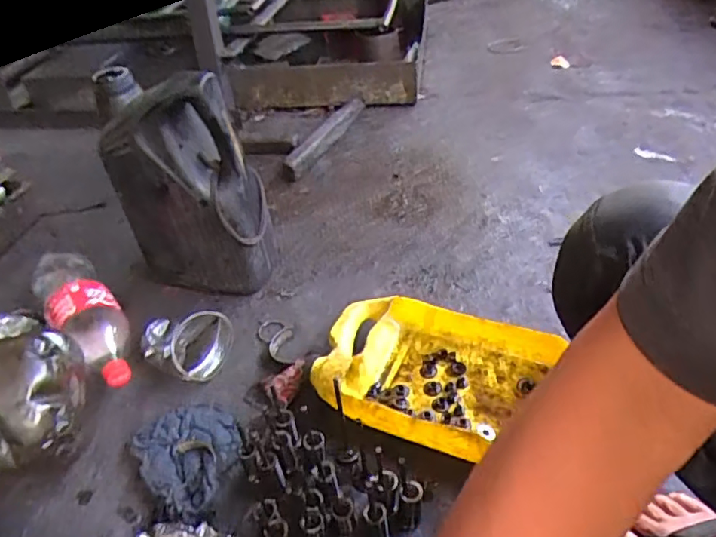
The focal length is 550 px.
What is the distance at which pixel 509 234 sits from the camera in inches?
36.80

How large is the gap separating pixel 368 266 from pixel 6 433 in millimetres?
538

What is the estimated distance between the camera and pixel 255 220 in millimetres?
804

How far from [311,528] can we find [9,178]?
0.91 meters

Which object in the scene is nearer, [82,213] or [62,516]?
[62,516]

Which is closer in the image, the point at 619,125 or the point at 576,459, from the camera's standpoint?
the point at 576,459

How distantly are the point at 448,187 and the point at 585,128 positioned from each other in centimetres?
35.9

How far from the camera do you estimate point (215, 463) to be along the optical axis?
635mm

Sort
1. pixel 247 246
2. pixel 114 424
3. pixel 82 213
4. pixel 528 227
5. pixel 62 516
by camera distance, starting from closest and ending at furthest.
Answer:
pixel 62 516
pixel 114 424
pixel 247 246
pixel 528 227
pixel 82 213

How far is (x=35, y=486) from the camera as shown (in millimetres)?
642

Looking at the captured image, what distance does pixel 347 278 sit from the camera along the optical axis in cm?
88.5

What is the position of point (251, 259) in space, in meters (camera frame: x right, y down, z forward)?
(-0.162, -0.013, 0.828)

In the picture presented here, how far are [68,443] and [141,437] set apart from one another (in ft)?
0.28

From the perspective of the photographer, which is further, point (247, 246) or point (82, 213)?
point (82, 213)

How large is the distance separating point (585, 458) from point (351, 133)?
1011mm

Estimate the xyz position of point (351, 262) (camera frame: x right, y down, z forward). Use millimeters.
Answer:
(-11, -11, 905)

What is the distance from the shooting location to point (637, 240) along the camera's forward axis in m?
0.31

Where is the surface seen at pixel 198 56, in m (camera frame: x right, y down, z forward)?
(-0.365, -0.484, 1.251)

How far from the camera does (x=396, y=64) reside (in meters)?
1.27

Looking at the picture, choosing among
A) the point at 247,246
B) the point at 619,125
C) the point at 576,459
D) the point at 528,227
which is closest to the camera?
the point at 576,459

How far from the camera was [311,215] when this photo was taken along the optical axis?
3.294 feet

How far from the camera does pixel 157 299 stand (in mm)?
929

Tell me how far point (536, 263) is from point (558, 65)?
790 mm
